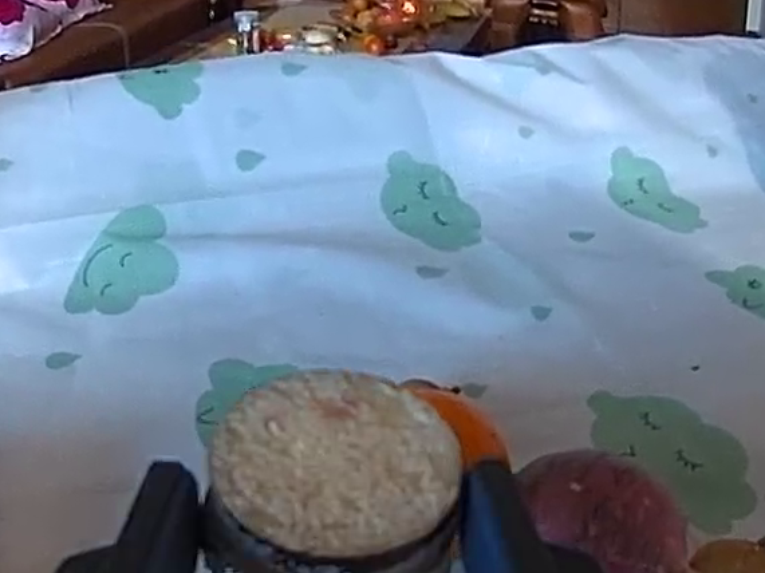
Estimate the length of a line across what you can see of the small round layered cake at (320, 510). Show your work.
Actual span ≈ 3.3 cm
Edges: (211, 497), (454, 526)
Apparent span = √((454 − 211)² + (526 − 497)²) = 245 px
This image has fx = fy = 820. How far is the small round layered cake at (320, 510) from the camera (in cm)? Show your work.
Depth = focal length × actual span ÷ apparent span = 820 × 3.3 ÷ 245 = 11.0 cm
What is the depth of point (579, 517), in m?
0.160
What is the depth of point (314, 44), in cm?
195.2
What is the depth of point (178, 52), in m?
2.795
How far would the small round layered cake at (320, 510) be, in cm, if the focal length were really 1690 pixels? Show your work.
Depth = focal length × actual span ÷ apparent span = 1690 × 3.3 ÷ 245 = 22.8 cm
